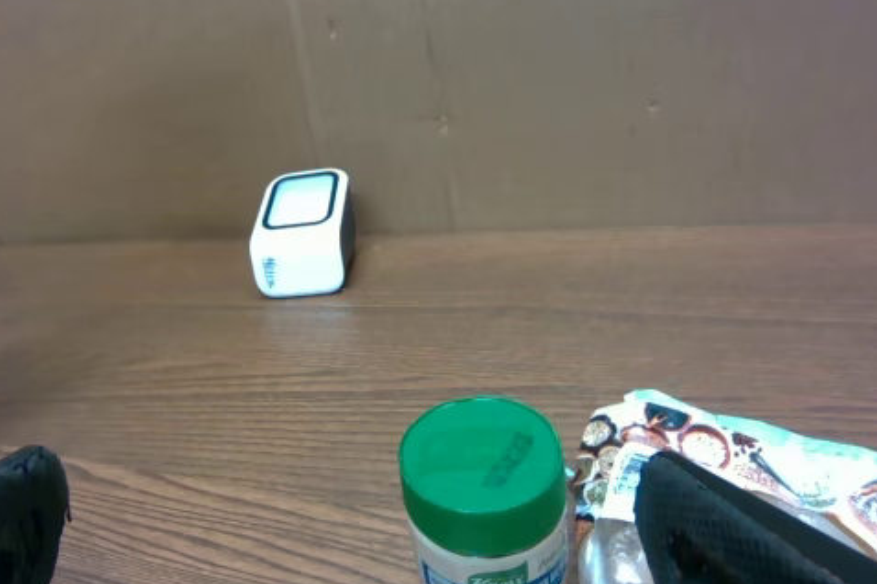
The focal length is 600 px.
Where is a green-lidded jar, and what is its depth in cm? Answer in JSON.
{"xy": [485, 494], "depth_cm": 21.8}
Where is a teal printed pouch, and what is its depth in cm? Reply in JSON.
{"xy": [765, 465], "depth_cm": 24.5}
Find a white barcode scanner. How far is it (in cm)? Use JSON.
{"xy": [305, 234], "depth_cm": 55.3}
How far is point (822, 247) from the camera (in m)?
0.478
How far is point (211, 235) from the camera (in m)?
0.779
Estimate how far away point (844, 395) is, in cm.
33.4
